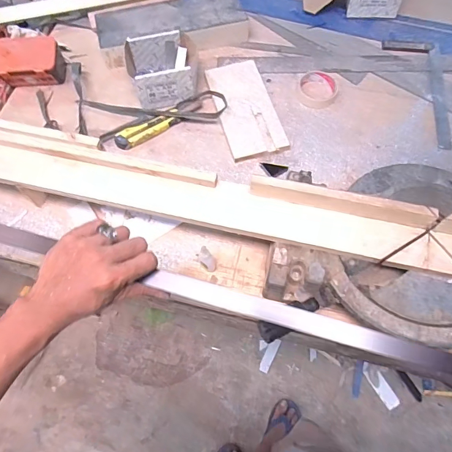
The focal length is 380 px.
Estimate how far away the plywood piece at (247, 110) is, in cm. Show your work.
Edge pixels: (231, 63), (262, 153)
True size across the line of sight: about 20.6 cm
Apparent size = sqrt((262 - 231)^2 + (153 - 63)^2) = 95 px
Depth = focal length * true size / apparent size = 380 * 20.6 / 95 = 82.4 cm
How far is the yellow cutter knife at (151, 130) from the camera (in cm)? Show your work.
Edge pixels: (116, 145), (176, 117)
True size across the line of sight: about 14.1 cm
Apparent size = sqrt((176 - 116)^2 + (145 - 117)^2) = 66 px
Depth = focal length * true size / apparent size = 380 * 14.1 / 66 = 81.2 cm
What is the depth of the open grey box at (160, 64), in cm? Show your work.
Edge pixels: (161, 32), (161, 109)
True size across the line of sight: about 16.7 cm
Apparent size = 109 - 32 = 77 px
Depth = focal length * true size / apparent size = 380 * 16.7 / 77 = 82.4 cm
